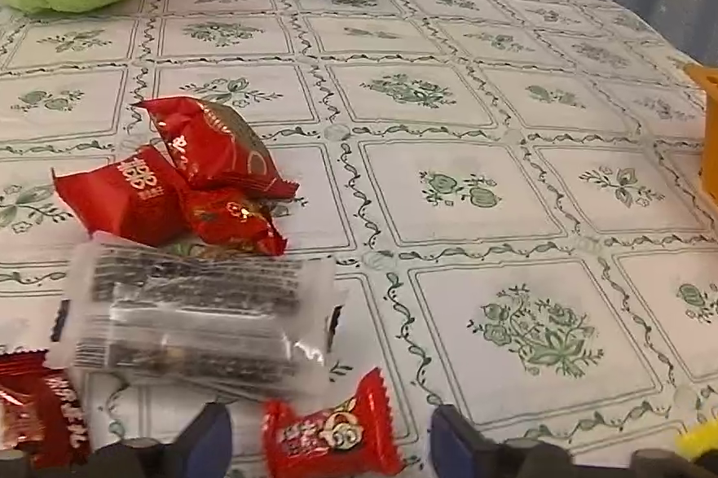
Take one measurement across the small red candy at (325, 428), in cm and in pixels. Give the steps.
Physical span ≈ 3.8 cm
Edges: (261, 437), (393, 420)
Span in pixels = √((393 - 261)² + (437 - 420)²) = 133 px
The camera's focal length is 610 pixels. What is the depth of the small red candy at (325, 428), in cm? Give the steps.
Distance = focal length × physical span / span in pixels = 610 × 3.8 / 133 = 17.4 cm
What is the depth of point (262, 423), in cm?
17.4
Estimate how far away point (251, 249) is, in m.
0.24
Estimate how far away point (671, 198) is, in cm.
31.0
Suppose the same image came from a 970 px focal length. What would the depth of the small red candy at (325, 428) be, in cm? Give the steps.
Distance = focal length × physical span / span in pixels = 970 × 3.8 / 133 = 27.7 cm
